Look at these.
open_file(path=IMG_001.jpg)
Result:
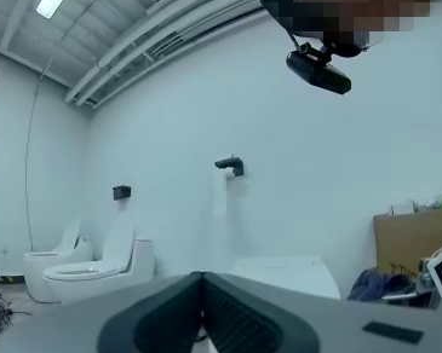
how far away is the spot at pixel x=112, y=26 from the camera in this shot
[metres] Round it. 1.5 meters
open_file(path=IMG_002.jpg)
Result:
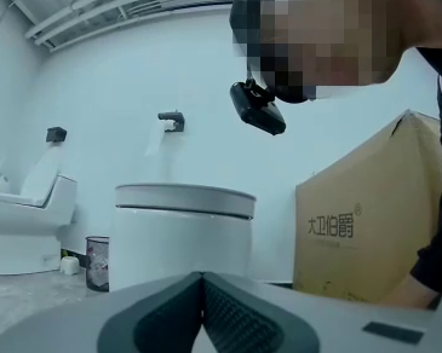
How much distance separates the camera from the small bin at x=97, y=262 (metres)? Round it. 0.7 meters
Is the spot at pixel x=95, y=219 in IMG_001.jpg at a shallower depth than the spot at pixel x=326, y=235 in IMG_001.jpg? No
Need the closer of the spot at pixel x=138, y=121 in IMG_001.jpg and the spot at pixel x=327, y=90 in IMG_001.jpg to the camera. The spot at pixel x=327, y=90 in IMG_001.jpg
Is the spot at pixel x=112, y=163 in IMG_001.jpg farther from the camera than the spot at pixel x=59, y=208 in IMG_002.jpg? Yes
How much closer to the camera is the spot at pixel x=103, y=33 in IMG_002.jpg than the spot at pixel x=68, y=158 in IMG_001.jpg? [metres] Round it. 0.3 meters
